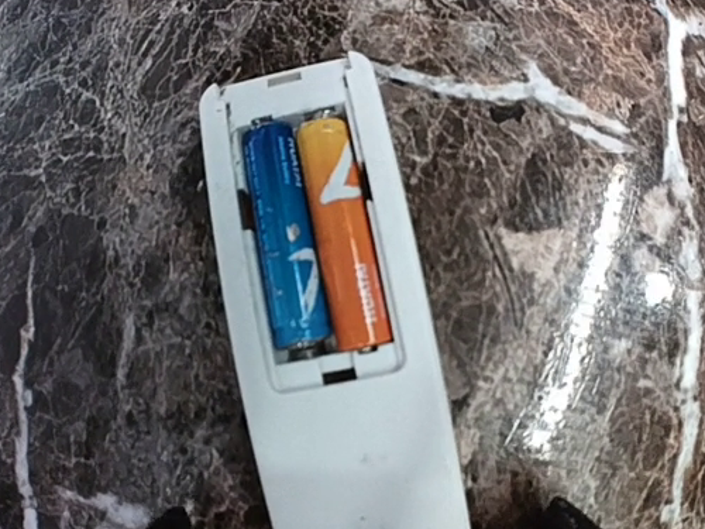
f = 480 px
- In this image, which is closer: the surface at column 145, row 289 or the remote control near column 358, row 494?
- the remote control near column 358, row 494
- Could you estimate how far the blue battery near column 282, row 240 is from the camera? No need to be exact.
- 9 cm
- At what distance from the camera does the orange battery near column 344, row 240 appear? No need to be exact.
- 8 cm
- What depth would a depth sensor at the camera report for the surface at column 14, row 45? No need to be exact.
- 12 cm
